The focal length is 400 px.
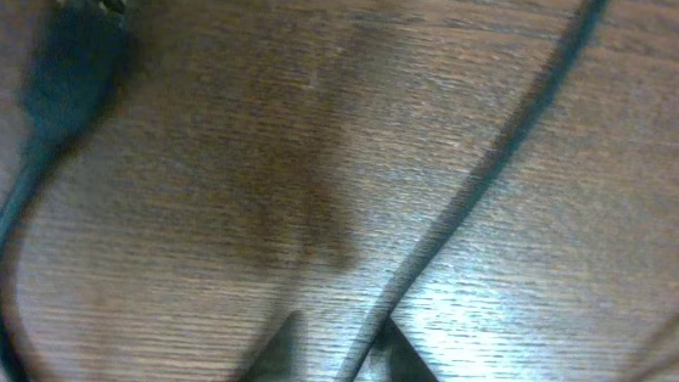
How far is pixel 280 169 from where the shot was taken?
104 millimetres

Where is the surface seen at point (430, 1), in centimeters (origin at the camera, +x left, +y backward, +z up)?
(-2.3, -9.8, 4.7)

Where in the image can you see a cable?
(481, 189)

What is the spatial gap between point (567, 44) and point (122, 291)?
0.137m

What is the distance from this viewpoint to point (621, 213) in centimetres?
11.6

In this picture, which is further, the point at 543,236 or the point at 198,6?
the point at 543,236

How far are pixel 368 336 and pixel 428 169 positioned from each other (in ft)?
0.172

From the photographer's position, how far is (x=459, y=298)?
0.384ft

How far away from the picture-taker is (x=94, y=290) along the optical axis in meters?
0.107

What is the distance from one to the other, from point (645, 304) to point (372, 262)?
0.090 meters

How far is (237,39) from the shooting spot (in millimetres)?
96

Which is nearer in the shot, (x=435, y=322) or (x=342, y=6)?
(x=342, y=6)

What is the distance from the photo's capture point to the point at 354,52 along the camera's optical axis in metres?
0.099

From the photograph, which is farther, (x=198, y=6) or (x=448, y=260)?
(x=448, y=260)

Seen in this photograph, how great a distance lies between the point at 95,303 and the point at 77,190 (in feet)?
0.104

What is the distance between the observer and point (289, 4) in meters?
0.095

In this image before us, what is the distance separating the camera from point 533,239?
115 millimetres

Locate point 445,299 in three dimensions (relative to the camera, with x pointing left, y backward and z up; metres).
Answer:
(-0.032, -0.117, -0.032)
